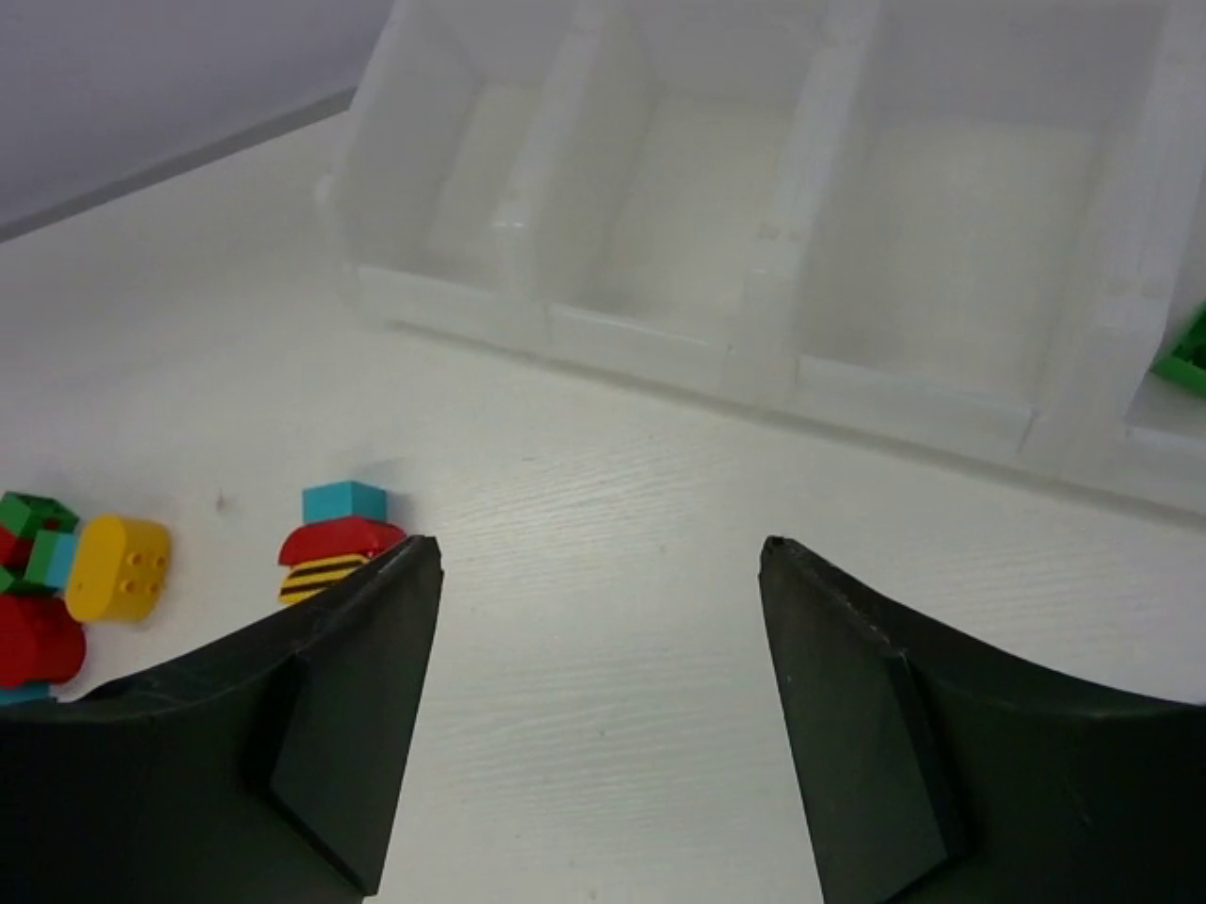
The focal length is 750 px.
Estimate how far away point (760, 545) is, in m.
0.341
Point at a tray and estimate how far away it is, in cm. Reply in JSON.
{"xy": [754, 368], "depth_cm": 31.7}
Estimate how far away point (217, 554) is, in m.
0.443
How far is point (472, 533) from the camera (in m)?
0.390
